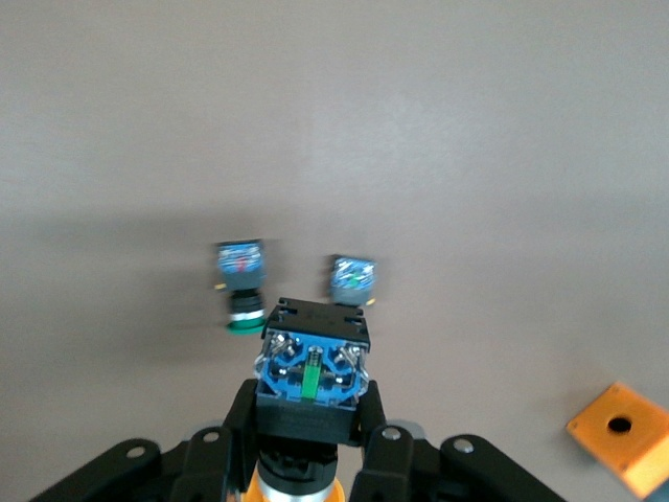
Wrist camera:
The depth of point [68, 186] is 13.2 in.
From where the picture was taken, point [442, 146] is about 14.3 in away.
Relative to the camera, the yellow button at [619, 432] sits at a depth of 15.2 in.
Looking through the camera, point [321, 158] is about 13.9 in away.
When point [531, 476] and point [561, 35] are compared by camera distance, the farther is point [561, 35].
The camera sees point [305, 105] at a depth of 13.5 in.
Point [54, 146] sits 12.9 in from the camera.
